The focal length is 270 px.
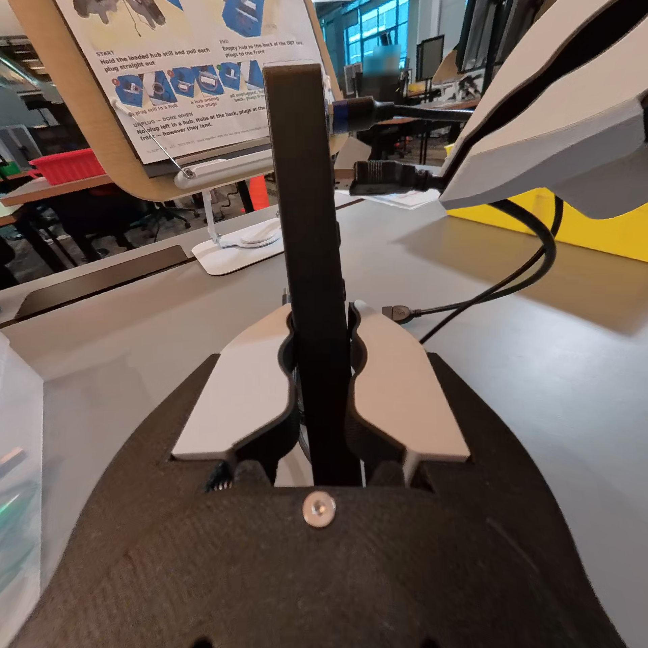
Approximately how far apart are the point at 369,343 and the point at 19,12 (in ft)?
1.50

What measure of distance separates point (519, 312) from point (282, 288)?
0.874 feet

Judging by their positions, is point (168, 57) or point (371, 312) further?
point (168, 57)

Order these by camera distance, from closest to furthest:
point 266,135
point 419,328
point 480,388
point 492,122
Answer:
point 492,122, point 480,388, point 419,328, point 266,135

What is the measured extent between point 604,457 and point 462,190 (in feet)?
0.59

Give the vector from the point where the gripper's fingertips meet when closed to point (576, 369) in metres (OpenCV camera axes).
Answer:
(0.194, 0.044, 0.063)

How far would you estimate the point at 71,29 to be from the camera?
0.883 feet

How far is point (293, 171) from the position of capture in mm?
98

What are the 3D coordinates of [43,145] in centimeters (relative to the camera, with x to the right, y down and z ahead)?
(-196.0, -124.4, 189.6)

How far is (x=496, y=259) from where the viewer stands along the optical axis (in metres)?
0.34

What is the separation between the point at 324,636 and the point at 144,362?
12.23 inches

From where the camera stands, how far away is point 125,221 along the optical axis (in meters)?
1.90

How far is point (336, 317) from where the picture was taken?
0.11 meters

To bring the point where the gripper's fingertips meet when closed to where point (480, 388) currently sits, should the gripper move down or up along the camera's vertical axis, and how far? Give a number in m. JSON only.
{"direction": "down", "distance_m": 0.058}

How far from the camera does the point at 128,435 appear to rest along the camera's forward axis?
0.716ft

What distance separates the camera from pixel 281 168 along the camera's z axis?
0.10 m

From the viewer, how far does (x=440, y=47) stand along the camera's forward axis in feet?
8.71

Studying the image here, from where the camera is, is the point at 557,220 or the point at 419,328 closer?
the point at 419,328

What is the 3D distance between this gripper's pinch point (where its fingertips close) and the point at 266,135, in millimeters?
330

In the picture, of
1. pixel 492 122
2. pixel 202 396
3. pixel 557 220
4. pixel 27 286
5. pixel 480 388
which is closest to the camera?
pixel 202 396

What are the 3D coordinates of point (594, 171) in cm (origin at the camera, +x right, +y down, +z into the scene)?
(9.0, -5.0, 9.0)

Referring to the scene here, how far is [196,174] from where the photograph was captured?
0.32 m

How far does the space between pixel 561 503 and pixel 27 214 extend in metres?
2.01

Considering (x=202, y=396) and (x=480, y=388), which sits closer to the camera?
(x=202, y=396)

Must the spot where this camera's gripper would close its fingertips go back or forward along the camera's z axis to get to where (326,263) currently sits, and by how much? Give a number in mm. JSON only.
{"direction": "back", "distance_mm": 41}

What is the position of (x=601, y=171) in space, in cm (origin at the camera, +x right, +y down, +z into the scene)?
(9.2, -5.0, 9.0)
